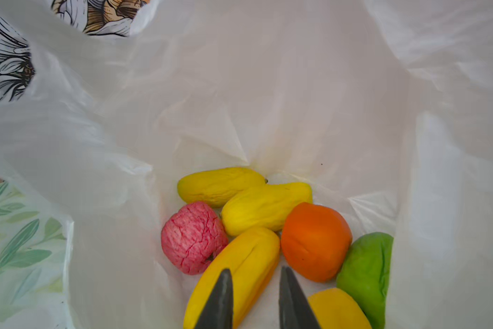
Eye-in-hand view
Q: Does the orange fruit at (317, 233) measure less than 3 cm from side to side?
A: no
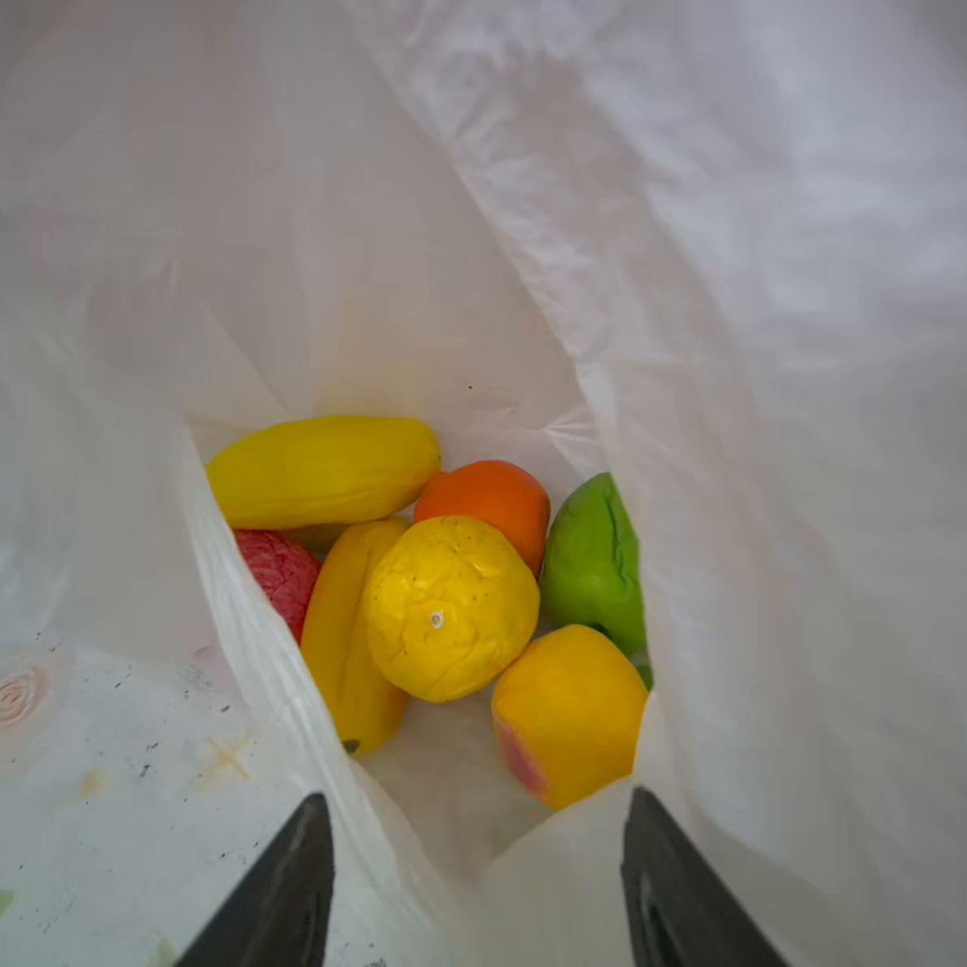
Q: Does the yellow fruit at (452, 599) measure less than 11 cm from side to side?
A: yes
